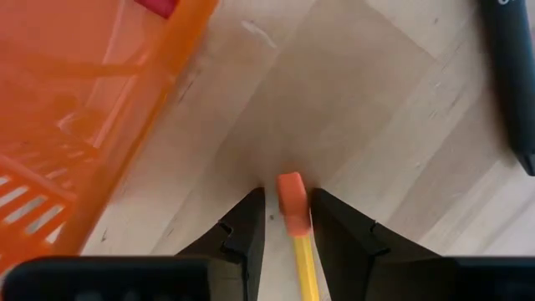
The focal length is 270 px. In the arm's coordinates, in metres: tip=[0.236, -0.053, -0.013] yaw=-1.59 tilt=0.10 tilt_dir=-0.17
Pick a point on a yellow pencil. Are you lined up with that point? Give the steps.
Yellow pencil: pixel (298, 242)
Where the gripper would land: (291, 198)
Offset right in the picture: about 0.003 m
Offset up in the picture: about -0.018 m
Picture right, in the arm's axes = (cos(yaw), sin(yaw)) = (cos(-1.59), sin(-1.59)) = (-0.019, -1.000)
Picture up, in the arm's axes = (-sin(yaw), cos(yaw)) = (1.000, -0.019)
Move = offset right * picture right + offset up * picture up = 0.003 * (-0.019, -1.000) + (-0.018) * (1.000, -0.019) = (-0.018, -0.003) m
Goal = tip + move = (0.236, -0.053) + (-0.018, -0.003) = (0.218, -0.056) m
Length of the move = sqrt((-0.018)^2 + (-0.003)^2) = 0.018 m
Lined up (within 0.02 m)? 0.018 < 0.02, so yes
